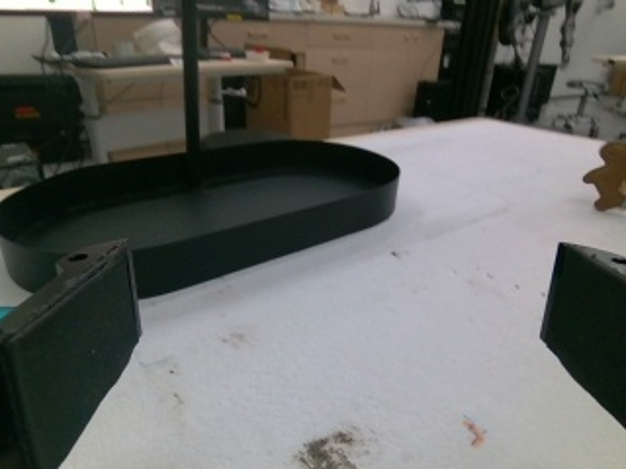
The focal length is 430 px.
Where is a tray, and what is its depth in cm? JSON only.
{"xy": [177, 210], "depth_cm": 33.4}
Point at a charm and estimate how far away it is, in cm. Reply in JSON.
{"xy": [615, 176], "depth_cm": 35.7}
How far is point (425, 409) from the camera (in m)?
0.17
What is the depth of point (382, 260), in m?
0.27
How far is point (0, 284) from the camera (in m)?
0.24
